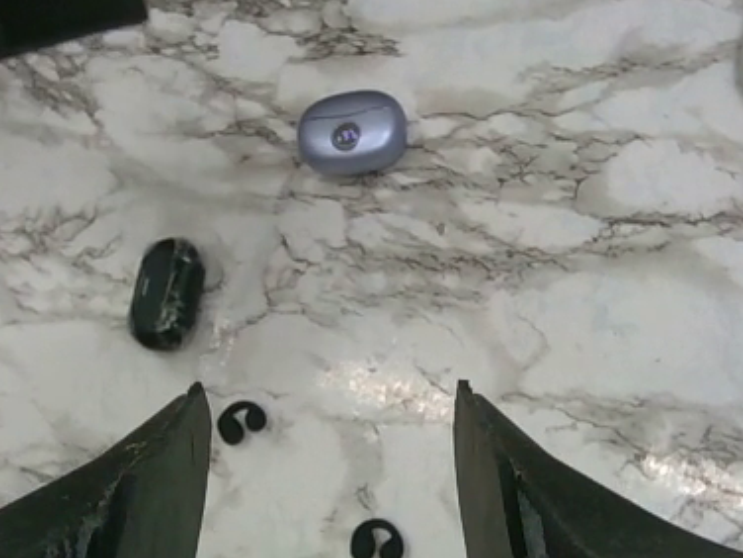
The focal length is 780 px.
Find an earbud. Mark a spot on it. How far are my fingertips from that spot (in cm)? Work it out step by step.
Where the fingertips would meet: at (329, 415), depth ≈ 14.9 cm
Earbud: at (366, 535), depth ≈ 38.9 cm
Forward = object depth - fingertip depth = 38.9 - 14.9 = 24.0 cm
Right of the fingertips ≈ 0.9 cm
Down from the fingertips ≈ 9.2 cm
Straight-line distance = sqrt(forward^2 + right^2 + down^2) = sqrt(24.0^2 + 0.9^2 + 9.2^2) = 25.7 cm
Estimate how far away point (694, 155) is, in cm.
41.0
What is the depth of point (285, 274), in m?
0.448
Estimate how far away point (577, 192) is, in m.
0.420
